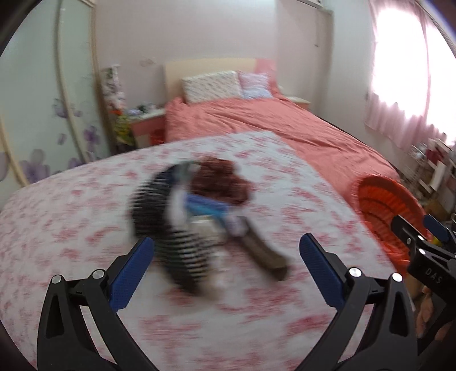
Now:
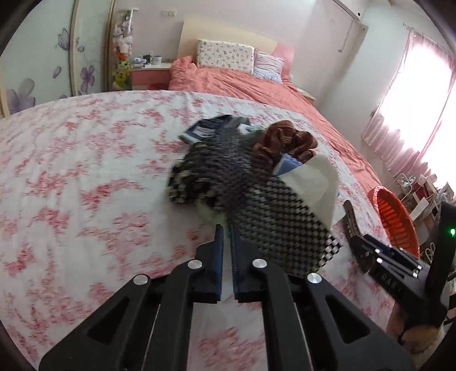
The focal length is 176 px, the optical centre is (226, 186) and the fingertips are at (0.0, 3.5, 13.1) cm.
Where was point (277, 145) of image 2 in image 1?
[204, 180]
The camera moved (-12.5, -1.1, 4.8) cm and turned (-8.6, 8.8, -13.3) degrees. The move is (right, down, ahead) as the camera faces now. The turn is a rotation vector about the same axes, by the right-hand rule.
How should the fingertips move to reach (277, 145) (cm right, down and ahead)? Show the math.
In image 1: (204, 180)
Lens distortion: small
Without the rotation = (204, 180) rotated by (8.6, -8.8, 13.3) degrees = (181, 144)
Shift in x = 181 - 277 = -96 px
Pixels from centre = 181 - 226 = -45 px
Depth = (focal length * move right - pixels from centre * move ahead) / shift = (176 * (-12.5) - (-45) * 4.8) / (-96) = (-2200 - (-216)) / (-96) = -1984 / (-96) = 20.7 cm
Right of the camera: about 6.2 cm
Down from the camera: about -5.0 cm
From the fingertips = (right, down, depth) - fingertips = (6.2, -5.0, 20.7) - (0.0, 3.5, 13.1) = (6.2, -8.5, 7.6) cm
Between the fingers? no
